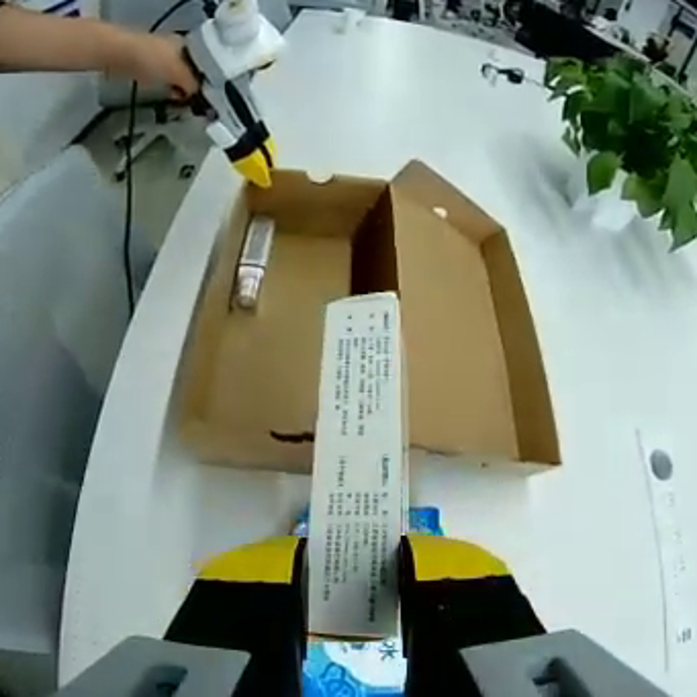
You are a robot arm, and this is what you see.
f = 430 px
Planning a pinch grasp: is the long white carton narrower than the 38 millimeters finger gap? yep
In the actual world, the box located at <403, 234> is how far from the long white carton located at <358, 479>? around 319 millimeters
What's farther from the viewpoint: the box located at <403, 234> or the long white carton? the box
